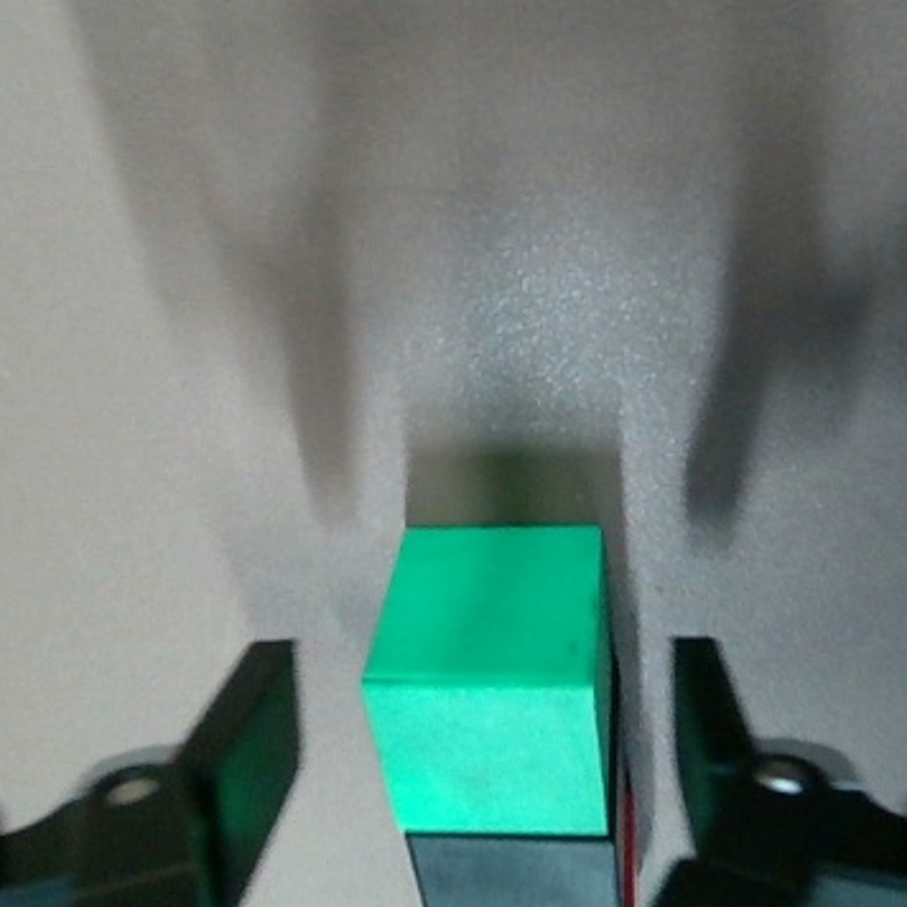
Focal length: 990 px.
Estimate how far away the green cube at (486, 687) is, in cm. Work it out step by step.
True span ~ 4.8 cm
Edge pixels: (486, 528), (486, 831)
Span in pixels = 831 - 528 = 303 px
Distance = focal length * true span / span in pixels = 990 * 4.8 / 303 = 15.7 cm
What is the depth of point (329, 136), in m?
0.147
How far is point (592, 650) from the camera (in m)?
0.149
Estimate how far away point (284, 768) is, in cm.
14.7
